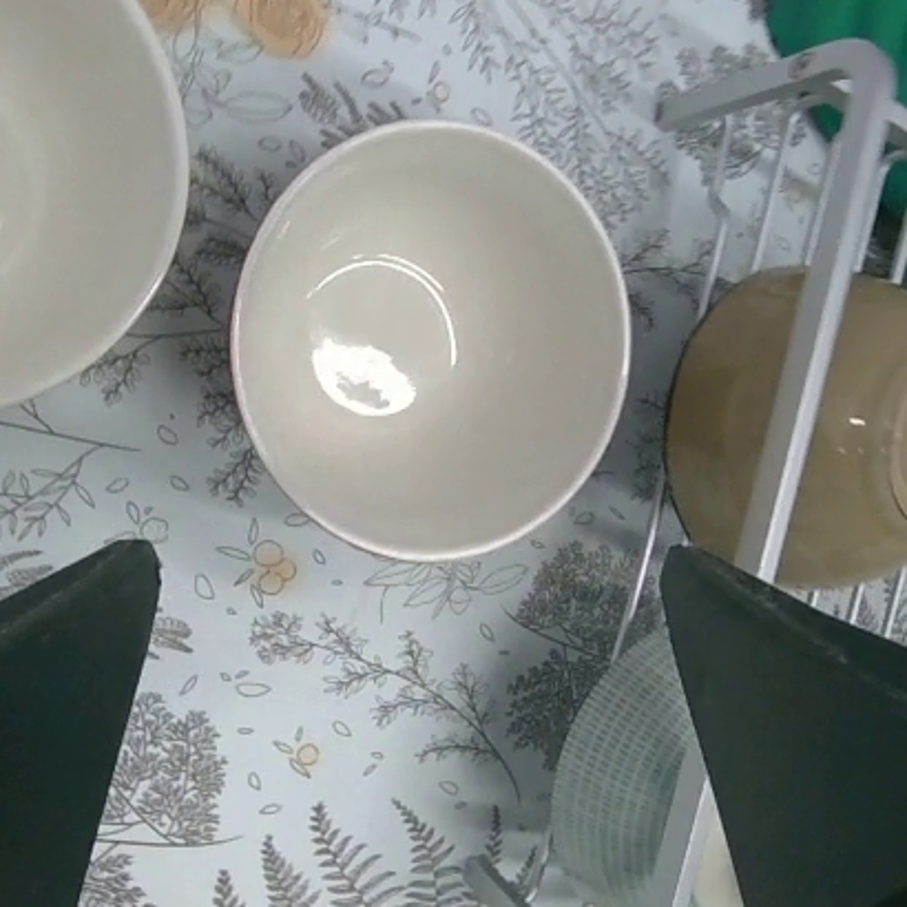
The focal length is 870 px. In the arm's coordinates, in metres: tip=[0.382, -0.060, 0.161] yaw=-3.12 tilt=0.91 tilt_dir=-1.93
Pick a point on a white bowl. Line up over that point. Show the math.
White bowl: at (430, 317)
Spot straight below the gripper: (222, 494)
Offset right in the picture ≈ 0.068 m
Offset up in the picture ≈ 0.058 m
Picture right, in the arm's axes = (cos(yaw), sin(yaw)) = (cos(-3.12), sin(-3.12)) = (-1.000, -0.022)
Picture up, in the arm's axes = (-sin(yaw), cos(yaw)) = (0.022, -1.000)
Move = offset right × picture right + offset up × picture up = 0.068 × (-1.000, -0.022) + 0.058 × (0.022, -1.000) = (-0.067, -0.059) m
Target = tip + move = (0.382, -0.060) + (-0.067, -0.059) = (0.315, -0.119) m
Distance to move = √((-0.067)² + (-0.059)²) = 0.089 m
Lined up to begin with (within 0.02 m)? 0.089 ≥ 0.02, so no
